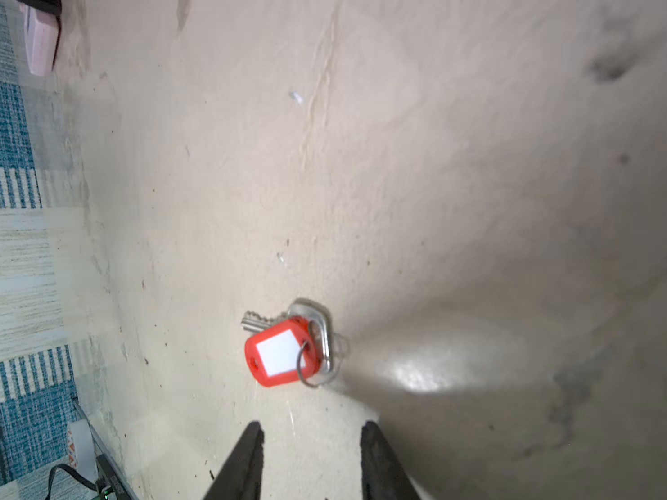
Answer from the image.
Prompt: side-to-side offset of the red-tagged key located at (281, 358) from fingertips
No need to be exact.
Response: Left by 1 cm

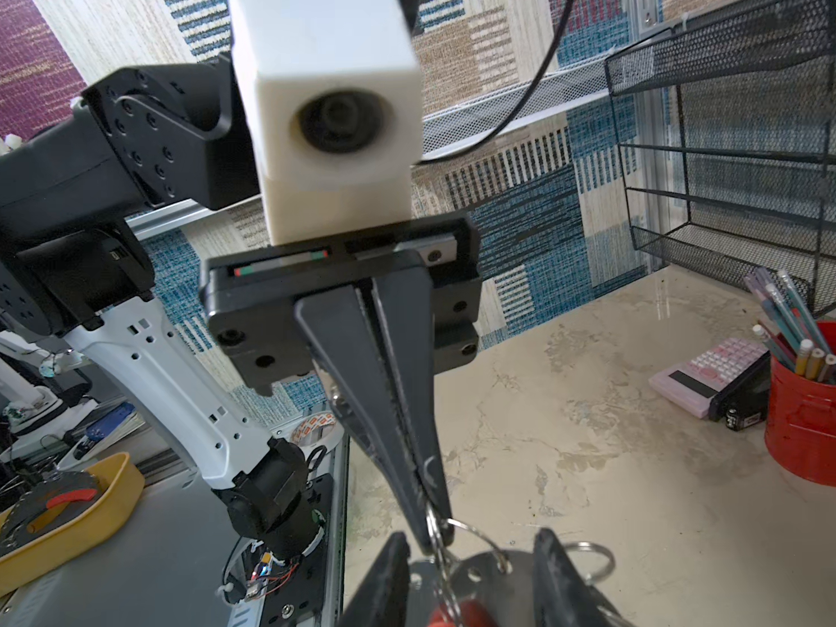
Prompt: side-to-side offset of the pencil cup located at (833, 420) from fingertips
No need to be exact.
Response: Right by 31 cm

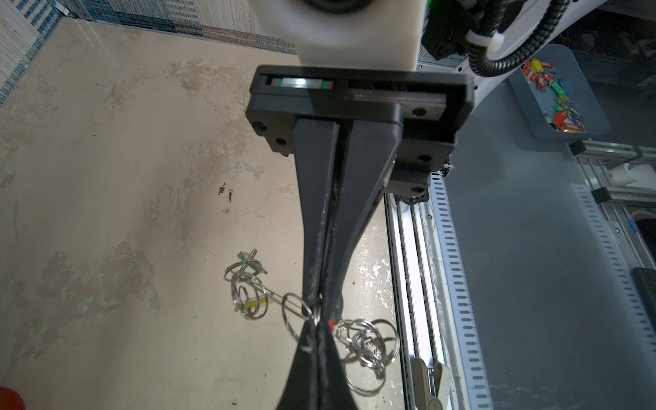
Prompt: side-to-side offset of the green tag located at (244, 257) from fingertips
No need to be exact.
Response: Left by 11 cm

